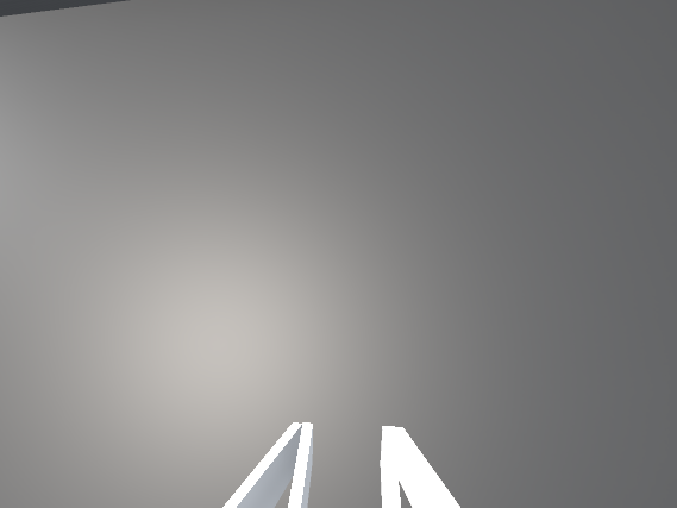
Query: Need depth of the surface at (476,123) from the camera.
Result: 136 mm
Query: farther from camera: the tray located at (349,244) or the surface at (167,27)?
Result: the surface at (167,27)
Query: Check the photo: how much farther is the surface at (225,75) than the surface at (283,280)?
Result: 21 mm
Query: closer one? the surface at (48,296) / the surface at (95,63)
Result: the surface at (48,296)
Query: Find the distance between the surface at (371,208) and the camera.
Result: 127 mm
